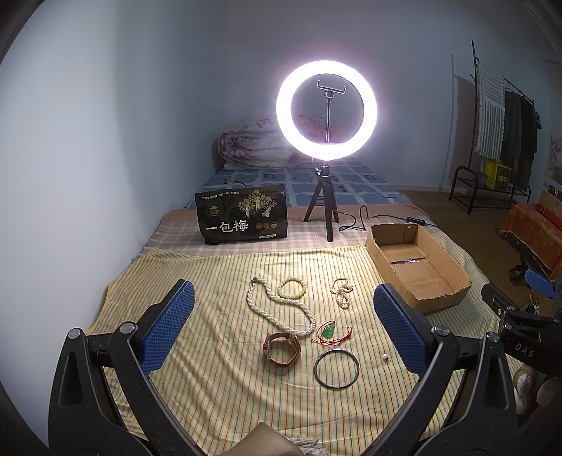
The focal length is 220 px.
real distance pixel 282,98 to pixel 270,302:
17.2 inches
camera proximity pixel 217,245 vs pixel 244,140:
Pixel 217,245
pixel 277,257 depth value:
20.1 inches
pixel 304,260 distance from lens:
19.5 inches
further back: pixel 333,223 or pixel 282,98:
Pixel 333,223
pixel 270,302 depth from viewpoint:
15.4 inches
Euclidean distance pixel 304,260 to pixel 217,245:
9.2 inches
